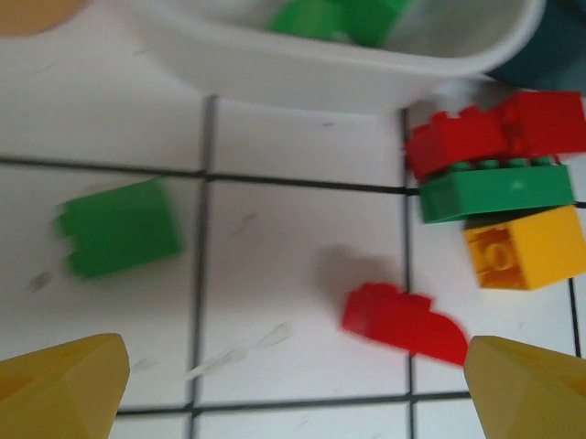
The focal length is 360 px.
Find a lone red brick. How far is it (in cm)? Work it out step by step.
Pixel: (403, 323)
Endpoints: (399, 348), (417, 294)
Span in the image = sqrt((417 - 399)^2 + (348 - 294)^2) = 57 px
Real span ≈ 2.4 cm
Depth = focal length * real span / span in the image = 360 * 2.4 / 57 = 15.2 cm
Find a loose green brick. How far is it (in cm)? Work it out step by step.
Pixel: (119, 227)
Endpoints: (70, 243), (173, 214)
Span in the image = sqrt((173 - 70)^2 + (243 - 214)^2) = 107 px
Real span ≈ 3.9 cm
Depth = focal length * real span / span in the image = 360 * 3.9 / 107 = 13.1 cm
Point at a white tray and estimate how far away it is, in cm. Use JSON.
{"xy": [348, 78], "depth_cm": 13.5}
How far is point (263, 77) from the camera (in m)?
0.139
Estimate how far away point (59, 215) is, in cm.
13.6
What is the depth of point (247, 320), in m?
0.159
